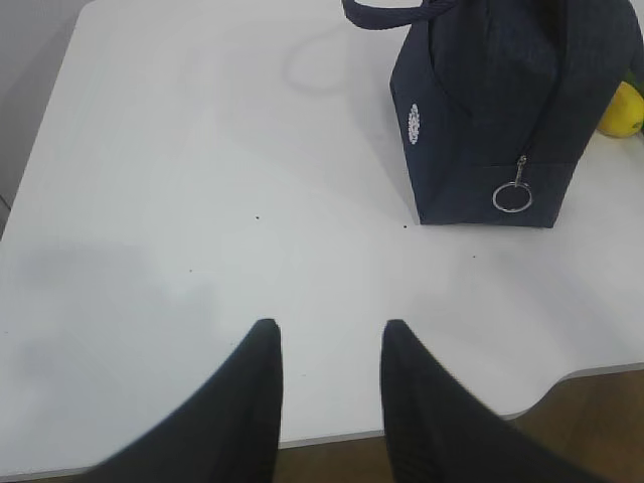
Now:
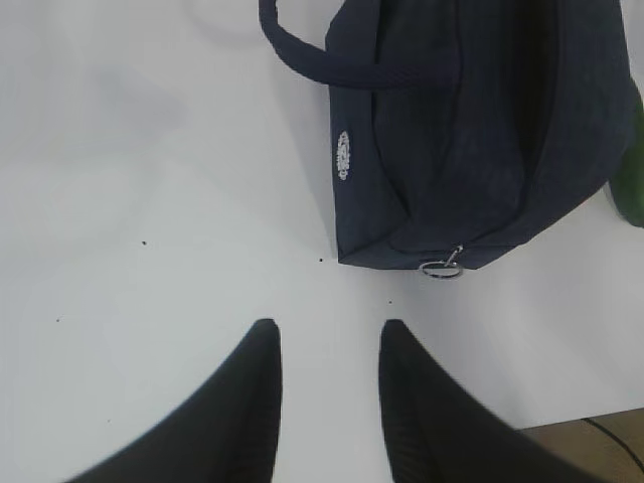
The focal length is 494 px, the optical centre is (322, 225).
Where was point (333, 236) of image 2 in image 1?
[414, 210]
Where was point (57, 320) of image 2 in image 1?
[189, 274]
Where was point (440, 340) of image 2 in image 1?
[528, 286]
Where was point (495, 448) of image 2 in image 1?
on the gripper
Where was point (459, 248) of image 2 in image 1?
[523, 159]
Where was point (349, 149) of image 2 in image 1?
[418, 114]
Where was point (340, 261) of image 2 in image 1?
[422, 221]
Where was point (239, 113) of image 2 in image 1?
[328, 133]
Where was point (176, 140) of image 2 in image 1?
[280, 153]
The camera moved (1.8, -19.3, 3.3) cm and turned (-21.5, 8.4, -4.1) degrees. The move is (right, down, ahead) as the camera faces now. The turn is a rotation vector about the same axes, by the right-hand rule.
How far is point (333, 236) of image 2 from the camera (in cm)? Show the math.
In image 1: (414, 210)
Lens distortion: small
With the camera's turn undone = (414, 210) rotated by (21.5, -8.4, 4.1) degrees = (352, 19)
Shift in y = 19 − 236 = -217 px
Pixels from centre = 19 − 225 = -206 px
Depth = (focal length × move down − pixels from centre × move ahead) ÷ shift = (494 × (-19.3) − (-206) × 3.3) ÷ (-217) = (-9534.2 − (-679.8)) ÷ (-217) = -8854.4 ÷ (-217) = 40.8 cm
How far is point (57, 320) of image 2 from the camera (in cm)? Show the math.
In image 1: (189, 274)
Lens distortion: small
With the camera's turn undone = (189, 274) rotated by (21.5, -8.4, 4.1) degrees = (103, 69)
Shift in y = 69 − 320 = -251 px
Pixels from centre = 69 − 225 = -156 px
Depth = (focal length × move down − pixels from centre × move ahead) ÷ shift = (494 × (-19.3) − (-156) × 3.3) ÷ (-251) = (-9534.2 − (-514.8)) ÷ (-251) = -9019.4 ÷ (-251) = 35.9 cm
